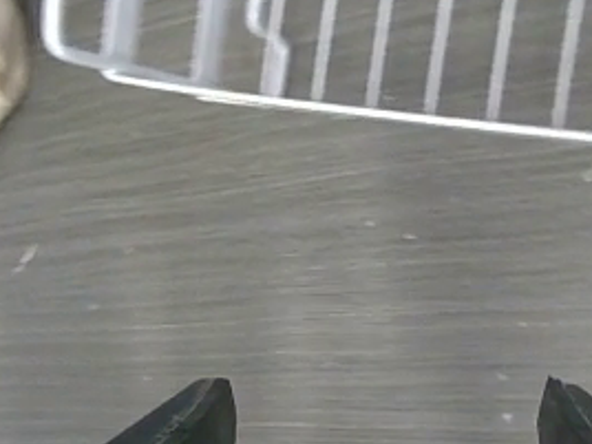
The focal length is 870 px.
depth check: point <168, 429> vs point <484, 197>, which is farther Point <484, 197> sits farther back.
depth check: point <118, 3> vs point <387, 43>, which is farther Point <387, 43> sits farther back.
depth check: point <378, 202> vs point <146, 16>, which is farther Point <146, 16> sits farther back.
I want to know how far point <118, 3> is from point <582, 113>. Just about 18.6 cm.
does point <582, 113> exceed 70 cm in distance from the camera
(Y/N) N
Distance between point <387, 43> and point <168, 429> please That's roughly 30.9 cm.
